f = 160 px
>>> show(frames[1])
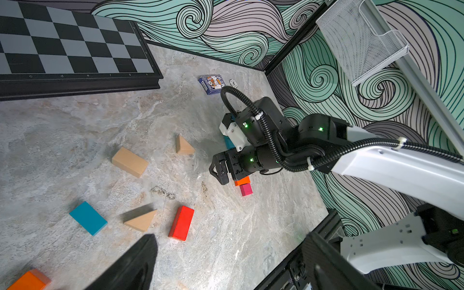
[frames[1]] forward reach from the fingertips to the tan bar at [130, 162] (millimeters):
215
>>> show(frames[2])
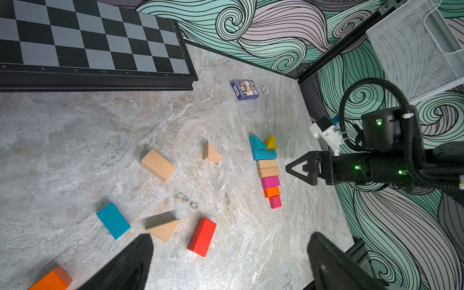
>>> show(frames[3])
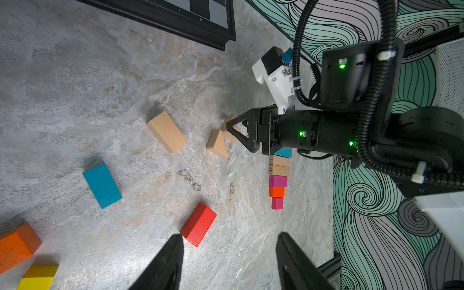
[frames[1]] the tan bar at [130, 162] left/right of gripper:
left
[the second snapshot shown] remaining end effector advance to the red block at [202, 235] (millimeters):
145
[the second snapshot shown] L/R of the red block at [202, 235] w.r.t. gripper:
left
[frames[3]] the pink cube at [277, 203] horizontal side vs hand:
right
